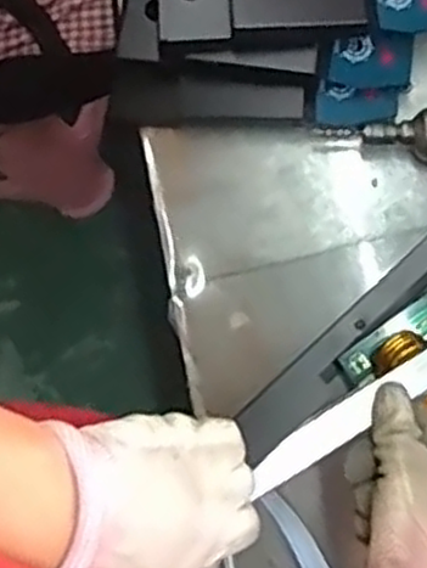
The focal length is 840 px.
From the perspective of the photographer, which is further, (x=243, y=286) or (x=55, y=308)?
(x=55, y=308)

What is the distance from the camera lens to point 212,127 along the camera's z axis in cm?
61.2

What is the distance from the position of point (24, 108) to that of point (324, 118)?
0.40 metres

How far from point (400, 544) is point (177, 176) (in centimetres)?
31.1

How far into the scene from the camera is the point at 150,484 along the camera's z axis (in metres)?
0.38

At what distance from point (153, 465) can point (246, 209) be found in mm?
263

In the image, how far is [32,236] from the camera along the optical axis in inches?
56.64

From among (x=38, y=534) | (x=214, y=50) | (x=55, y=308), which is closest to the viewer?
(x=38, y=534)

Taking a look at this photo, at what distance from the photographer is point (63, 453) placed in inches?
13.91

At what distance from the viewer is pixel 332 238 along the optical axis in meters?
0.60

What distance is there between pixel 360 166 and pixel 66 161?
0.82 metres

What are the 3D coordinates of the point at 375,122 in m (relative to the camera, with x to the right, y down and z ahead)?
(0.113, -0.113, 0.570)

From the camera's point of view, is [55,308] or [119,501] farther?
[55,308]

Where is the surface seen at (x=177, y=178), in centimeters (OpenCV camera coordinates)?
(-2.7, -7.8, 61.4)

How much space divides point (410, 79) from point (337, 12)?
9.0 cm

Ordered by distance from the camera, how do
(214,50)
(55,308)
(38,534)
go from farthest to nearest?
(55,308)
(214,50)
(38,534)

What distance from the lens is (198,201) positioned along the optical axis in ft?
2.00

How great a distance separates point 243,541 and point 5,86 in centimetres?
55.0

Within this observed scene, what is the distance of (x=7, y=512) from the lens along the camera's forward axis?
1.117ft

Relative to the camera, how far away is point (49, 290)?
141.6 centimetres

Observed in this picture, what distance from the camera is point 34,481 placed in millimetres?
344

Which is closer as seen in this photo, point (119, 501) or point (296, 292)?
point (119, 501)

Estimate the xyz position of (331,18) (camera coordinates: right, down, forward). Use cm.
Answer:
(7.8, -17.6, 53.5)
